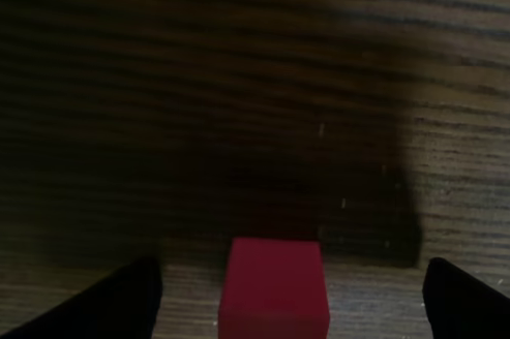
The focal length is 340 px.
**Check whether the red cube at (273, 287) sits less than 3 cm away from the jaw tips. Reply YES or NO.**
YES.

